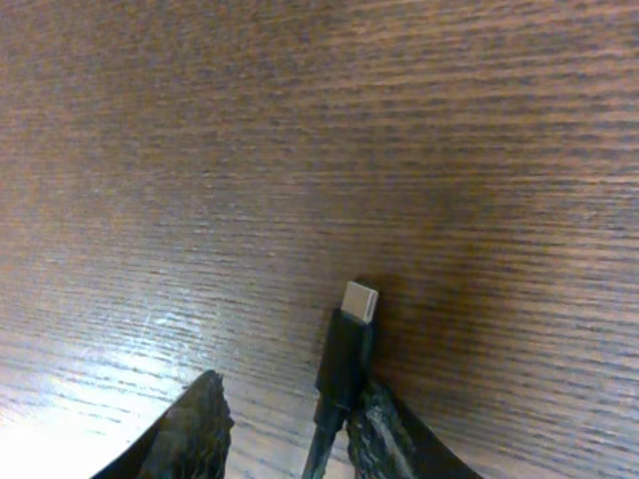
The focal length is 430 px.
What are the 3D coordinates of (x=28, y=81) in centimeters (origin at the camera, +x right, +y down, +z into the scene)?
(-9.9, -5.4, 14.0)

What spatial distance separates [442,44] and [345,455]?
93 millimetres

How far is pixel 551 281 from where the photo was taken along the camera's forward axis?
0.081 m

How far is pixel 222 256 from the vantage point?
115 millimetres

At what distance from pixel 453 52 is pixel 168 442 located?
0.271 feet

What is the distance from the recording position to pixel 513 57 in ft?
0.255

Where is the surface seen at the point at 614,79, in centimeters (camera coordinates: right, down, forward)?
(4.8, -2.6, 7.2)

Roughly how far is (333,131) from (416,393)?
61mm

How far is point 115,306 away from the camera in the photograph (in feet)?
0.456

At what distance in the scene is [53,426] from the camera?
17.0 centimetres

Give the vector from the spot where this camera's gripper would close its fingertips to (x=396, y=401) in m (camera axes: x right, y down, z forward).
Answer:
(0.019, -0.005, -0.016)

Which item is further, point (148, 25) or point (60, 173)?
point (60, 173)

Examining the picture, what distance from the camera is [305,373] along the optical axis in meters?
0.109

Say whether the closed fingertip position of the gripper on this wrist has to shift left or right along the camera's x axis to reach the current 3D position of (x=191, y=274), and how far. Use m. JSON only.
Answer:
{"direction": "left", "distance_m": 0.031}

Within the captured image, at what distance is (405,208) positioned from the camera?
91mm

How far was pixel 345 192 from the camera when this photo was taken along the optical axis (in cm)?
9.6

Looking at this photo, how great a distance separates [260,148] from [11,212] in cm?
11.7

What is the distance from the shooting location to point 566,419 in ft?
0.277

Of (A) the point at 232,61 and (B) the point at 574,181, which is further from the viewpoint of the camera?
(A) the point at 232,61

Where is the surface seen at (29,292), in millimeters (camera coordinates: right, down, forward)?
(-113, 21, 161)

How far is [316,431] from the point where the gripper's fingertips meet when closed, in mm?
13

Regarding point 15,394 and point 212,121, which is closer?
point 212,121

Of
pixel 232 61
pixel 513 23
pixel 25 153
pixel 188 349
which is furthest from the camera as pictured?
pixel 25 153

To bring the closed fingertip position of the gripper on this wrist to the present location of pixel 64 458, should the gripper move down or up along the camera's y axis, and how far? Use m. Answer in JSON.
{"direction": "down", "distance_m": 0.056}

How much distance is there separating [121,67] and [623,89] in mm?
118

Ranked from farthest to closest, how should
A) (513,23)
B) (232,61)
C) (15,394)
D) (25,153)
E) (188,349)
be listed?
(15,394) → (25,153) → (188,349) → (232,61) → (513,23)

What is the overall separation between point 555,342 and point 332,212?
5.1 centimetres
